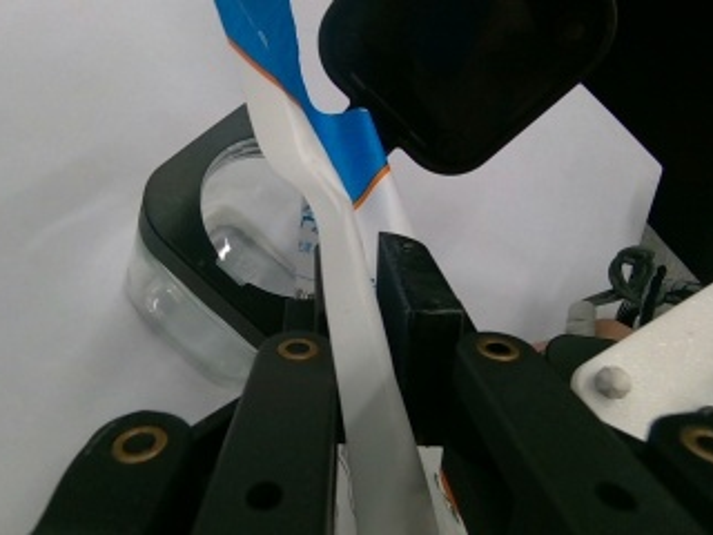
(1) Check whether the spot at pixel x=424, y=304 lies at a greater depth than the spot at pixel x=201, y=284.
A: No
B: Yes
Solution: A
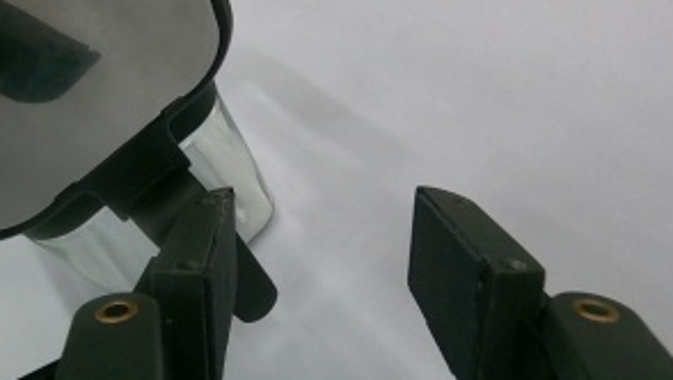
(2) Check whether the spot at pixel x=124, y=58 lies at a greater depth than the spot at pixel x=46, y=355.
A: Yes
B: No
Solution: B
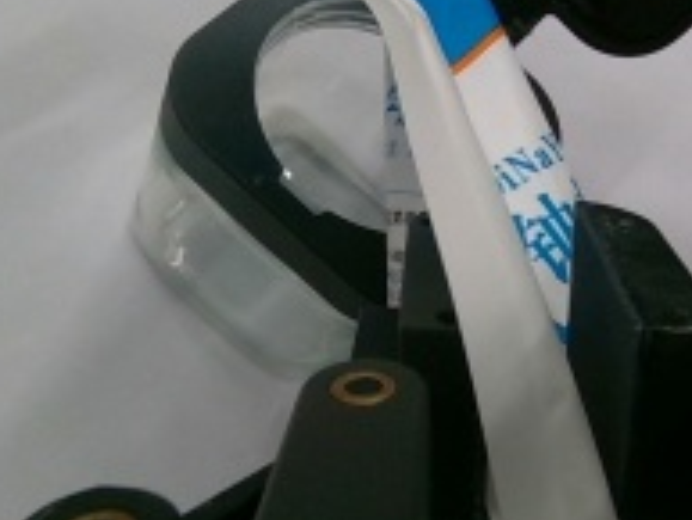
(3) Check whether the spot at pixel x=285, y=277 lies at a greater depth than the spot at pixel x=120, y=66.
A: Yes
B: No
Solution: B
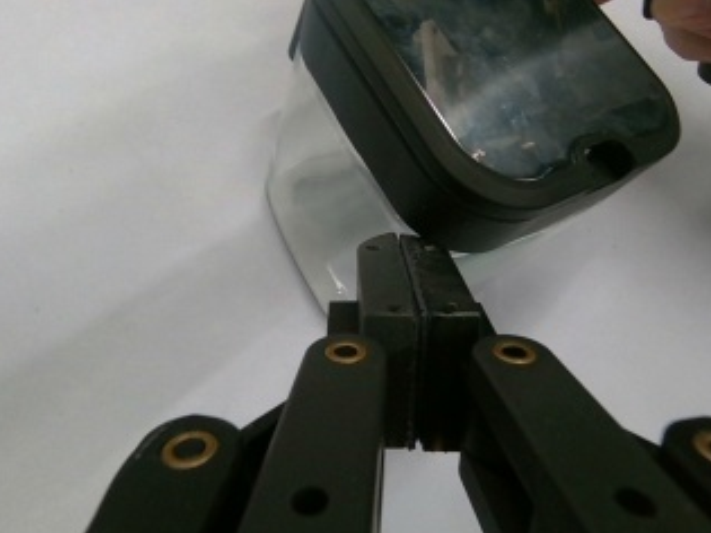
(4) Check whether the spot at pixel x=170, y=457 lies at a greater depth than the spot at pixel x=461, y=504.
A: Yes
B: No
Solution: B
